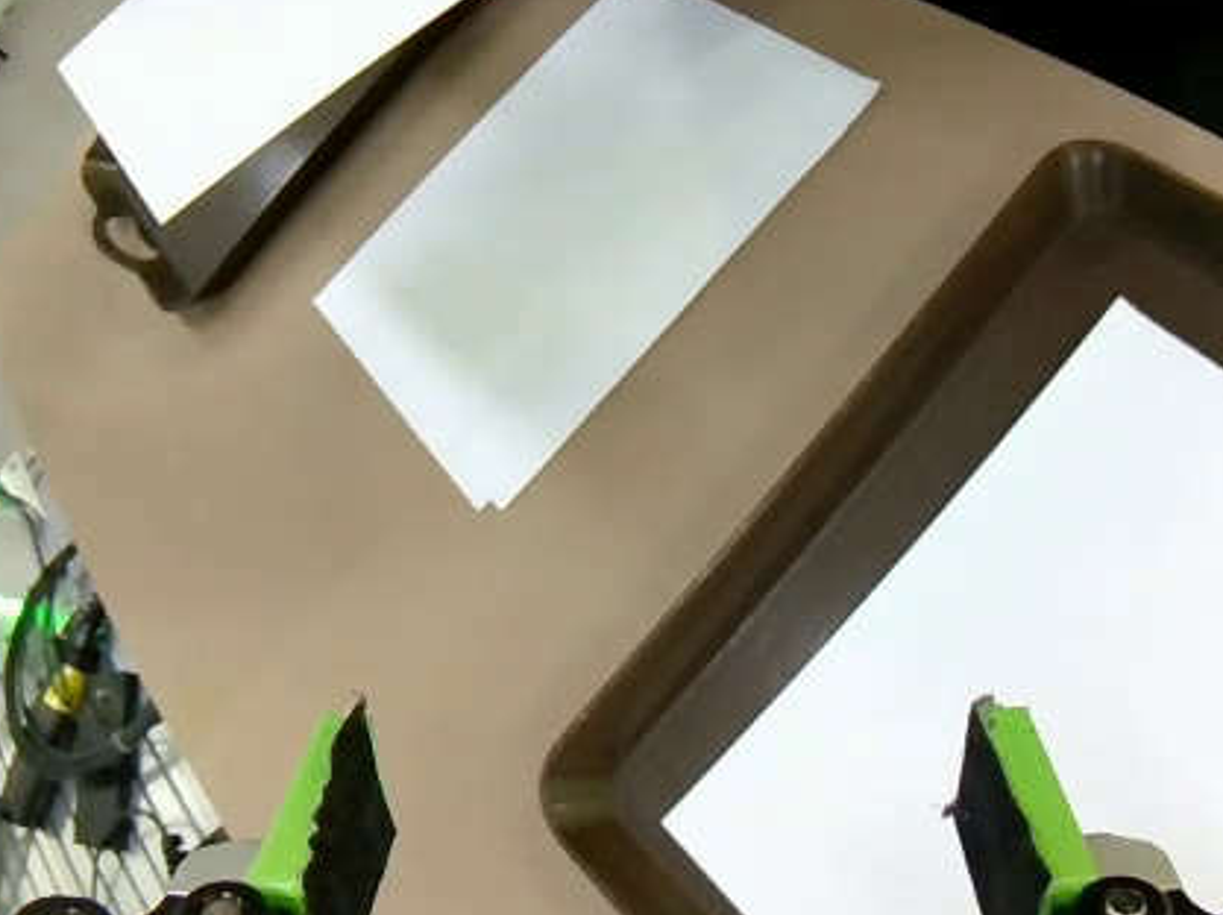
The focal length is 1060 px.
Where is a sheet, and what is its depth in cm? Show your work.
Pixel: (564, 233)
Endpoints: (403, 411), (752, 24)
Span in pixels = sqrt((752 - 403)^2 + (411 - 24)^2) = 521 px
True span: about 29.9 cm
Depth = focal length * true span / span in pixels = 1060 * 29.9 / 521 = 60.8 cm
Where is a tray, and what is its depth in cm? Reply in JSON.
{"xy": [1101, 227], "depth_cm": 44.8}
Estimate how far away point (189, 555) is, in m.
0.61
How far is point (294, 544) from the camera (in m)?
0.58
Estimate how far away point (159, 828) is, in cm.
70.3
